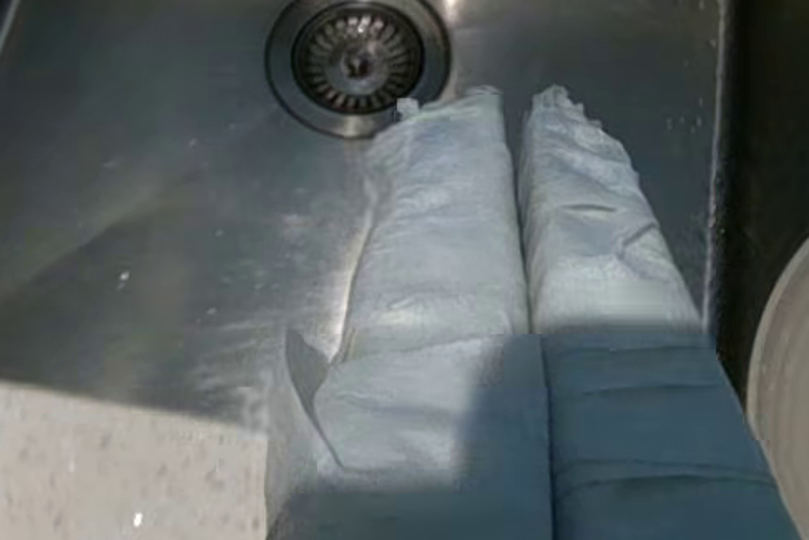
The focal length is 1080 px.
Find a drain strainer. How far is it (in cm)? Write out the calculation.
Position in the image: (356, 52)
Endpoints: (277, 97), (431, 10)
Span in the image = √((431 - 277)² + (97 - 10)²) = 177 px
True span ≈ 11.3 cm
Distance = focal length × true span / span in the image = 1080 × 11.3 / 177 = 68.9 cm
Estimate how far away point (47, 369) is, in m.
0.612
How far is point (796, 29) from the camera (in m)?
0.540
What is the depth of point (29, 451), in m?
0.375
